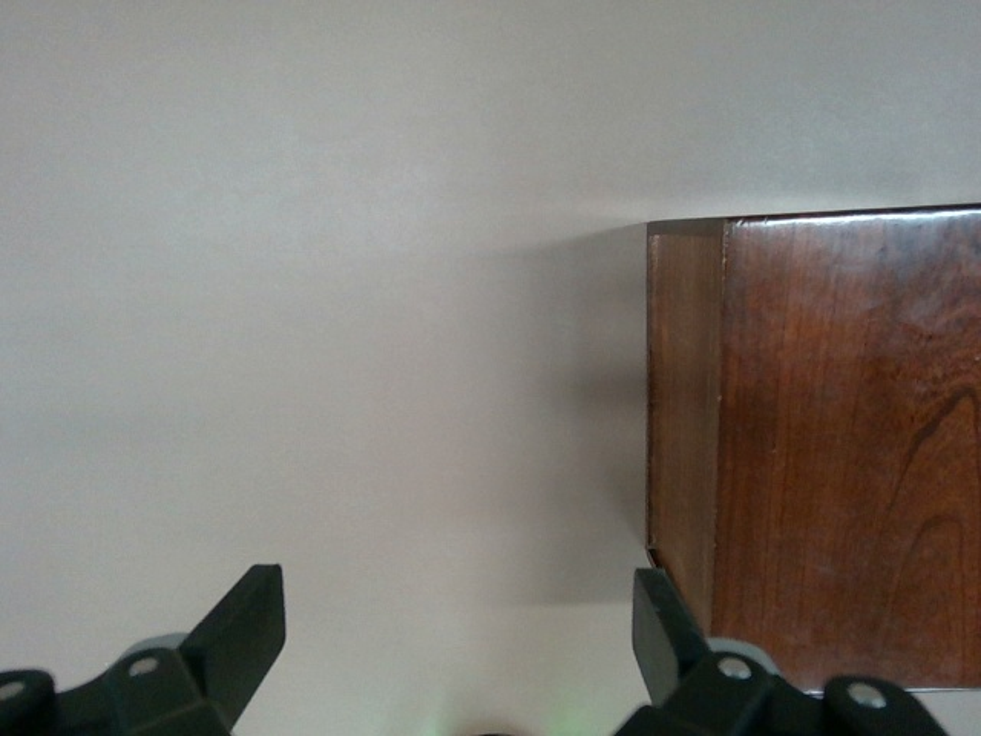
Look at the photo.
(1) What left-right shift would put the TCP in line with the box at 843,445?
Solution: right 24.0 centimeters
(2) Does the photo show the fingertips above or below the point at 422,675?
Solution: above
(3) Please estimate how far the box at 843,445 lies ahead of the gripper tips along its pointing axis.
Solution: approx. 22.6 centimeters
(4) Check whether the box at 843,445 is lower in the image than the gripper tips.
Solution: no
